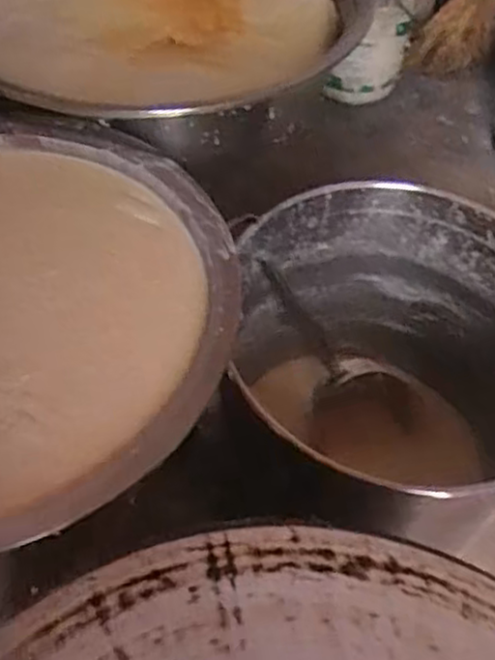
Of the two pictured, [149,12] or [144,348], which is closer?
[144,348]

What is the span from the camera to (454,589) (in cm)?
55.4

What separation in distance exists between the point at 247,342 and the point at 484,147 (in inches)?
39.70

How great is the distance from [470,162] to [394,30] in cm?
39.8

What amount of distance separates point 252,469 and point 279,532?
85.8cm

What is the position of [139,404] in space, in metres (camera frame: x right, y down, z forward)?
(-0.103, 0.069, 0.684)

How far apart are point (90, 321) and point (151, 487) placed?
74.5 centimetres

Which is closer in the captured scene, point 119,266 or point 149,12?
point 119,266

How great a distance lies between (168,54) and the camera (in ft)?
3.61

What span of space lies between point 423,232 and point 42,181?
61.8cm

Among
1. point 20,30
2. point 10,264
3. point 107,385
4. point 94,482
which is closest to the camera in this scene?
point 94,482

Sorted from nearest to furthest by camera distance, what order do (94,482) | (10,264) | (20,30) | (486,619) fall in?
(486,619)
(94,482)
(10,264)
(20,30)

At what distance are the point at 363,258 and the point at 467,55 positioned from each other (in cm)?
115.6

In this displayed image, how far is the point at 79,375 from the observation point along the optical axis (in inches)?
28.03

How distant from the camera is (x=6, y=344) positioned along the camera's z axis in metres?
0.73

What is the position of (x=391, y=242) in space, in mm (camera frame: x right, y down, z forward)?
(240, -150, 1203)

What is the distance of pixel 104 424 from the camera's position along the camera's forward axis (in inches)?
26.43

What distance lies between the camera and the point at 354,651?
515mm

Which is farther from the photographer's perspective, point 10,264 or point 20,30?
point 20,30

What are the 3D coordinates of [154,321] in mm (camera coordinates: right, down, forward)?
(-98, -10, 748)

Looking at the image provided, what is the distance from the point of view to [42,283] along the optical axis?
786 mm

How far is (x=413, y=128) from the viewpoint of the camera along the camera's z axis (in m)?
1.96

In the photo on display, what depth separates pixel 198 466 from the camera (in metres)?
1.44
